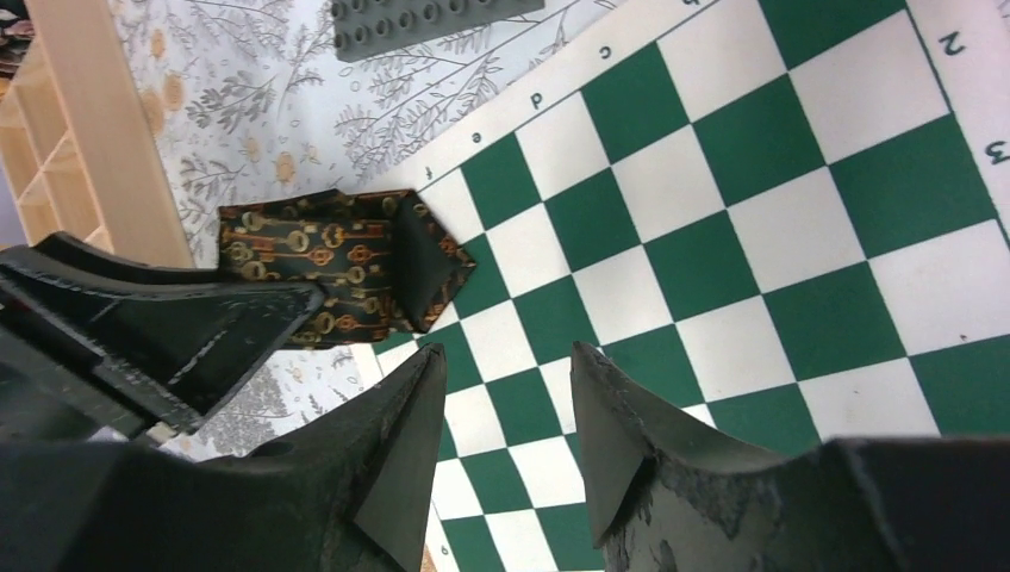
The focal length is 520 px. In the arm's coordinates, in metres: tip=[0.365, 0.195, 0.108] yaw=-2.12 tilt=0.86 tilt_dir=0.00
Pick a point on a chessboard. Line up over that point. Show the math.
Chessboard: at (721, 193)
Where the gripper would land: (626, 299)
Gap right in the picture ≈ 0.037 m
Gap up in the picture ≈ 0.046 m
Picture right, in the arm's axes = (cos(yaw), sin(yaw)) = (cos(-2.12), sin(-2.12)) = (-0.522, -0.853)
Picture up, in the arm's axes = (-sin(yaw), cos(yaw)) = (0.853, -0.522)
Move = gap right * picture right + gap up * picture up = 0.037 * (-0.522, -0.853) + 0.046 * (0.853, -0.522) = (0.020, -0.056) m
Target = tip + move = (0.365, 0.195) + (0.020, -0.056) = (0.385, 0.139) m
Length of the move = sqrt(0.020^2 + (-0.056)^2) = 0.059 m
Lined up before moving (within 0.02 m)? 0.059 >= 0.02, so no
